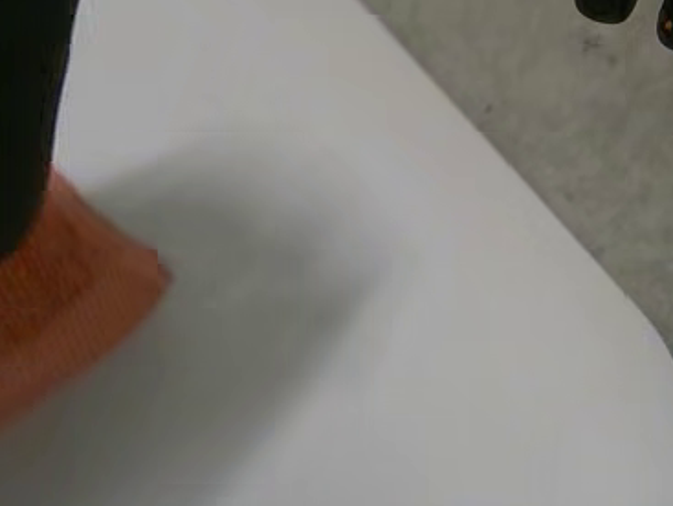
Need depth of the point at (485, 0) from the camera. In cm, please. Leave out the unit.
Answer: 52.3
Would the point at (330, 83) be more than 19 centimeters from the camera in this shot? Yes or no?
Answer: Yes
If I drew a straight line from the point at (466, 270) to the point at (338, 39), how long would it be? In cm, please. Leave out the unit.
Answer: 18.4
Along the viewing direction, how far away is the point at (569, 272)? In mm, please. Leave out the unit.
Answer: 512
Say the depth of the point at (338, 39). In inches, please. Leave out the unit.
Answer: 18.9
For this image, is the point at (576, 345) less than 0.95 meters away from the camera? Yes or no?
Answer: Yes
